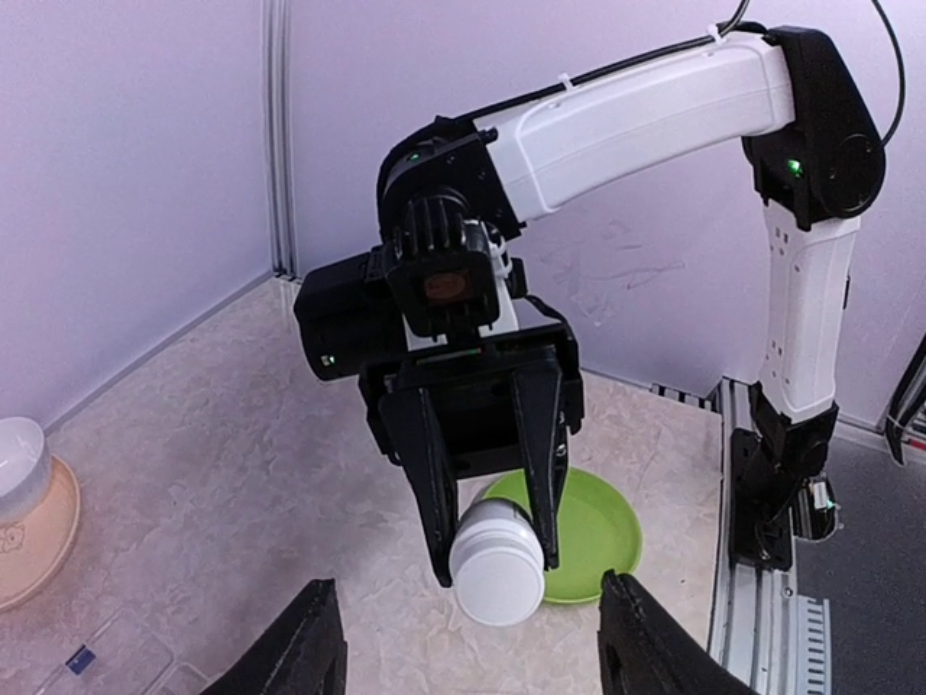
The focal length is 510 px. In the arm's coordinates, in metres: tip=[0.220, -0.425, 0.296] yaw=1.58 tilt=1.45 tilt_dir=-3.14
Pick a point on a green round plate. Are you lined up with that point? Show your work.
Green round plate: pixel (599, 527)
Spot straight below the gripper: below the image
Error right in the image ≈ 0.145 m
Error up in the image ≈ 0.228 m
Image right, in the arm's axes = (cos(yaw), sin(yaw)) = (cos(1.58), sin(1.58)) = (-0.009, 1.000)
Image up, in the arm's axes = (-sin(yaw), cos(yaw)) = (-1.000, -0.009)
Move = error right * image right + error up * image up = 0.145 * (-0.009, 1.000) + 0.228 * (-1.000, -0.009) = (-0.229, 0.143) m
New position = tip + move = (0.220, -0.425) + (-0.229, 0.143) = (-0.009, -0.282) m
Length of the move = sqrt((-0.229)^2 + 0.143^2) = 0.270 m
Lined up (within 0.02 m)? 0.270 >= 0.02, so no
